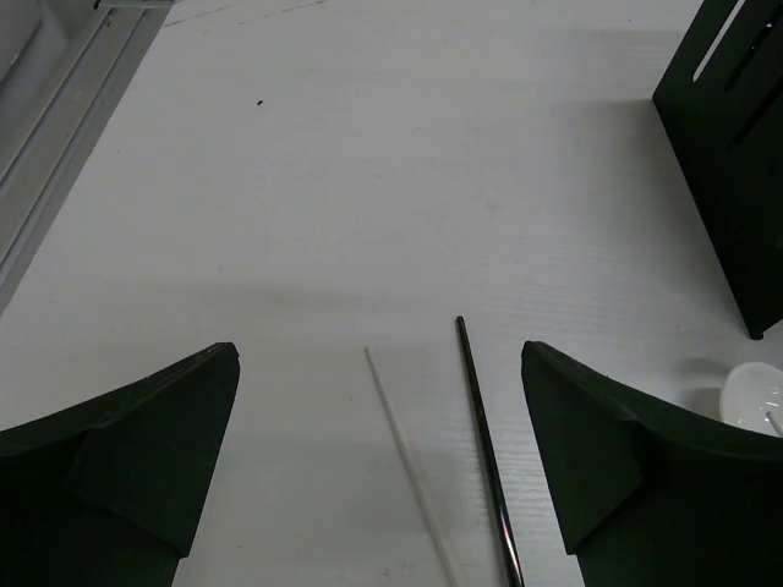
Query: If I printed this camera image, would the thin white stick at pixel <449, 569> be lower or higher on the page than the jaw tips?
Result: lower
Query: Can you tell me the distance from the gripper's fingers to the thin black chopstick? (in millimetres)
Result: about 82 mm
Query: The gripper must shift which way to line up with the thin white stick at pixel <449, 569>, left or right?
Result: right
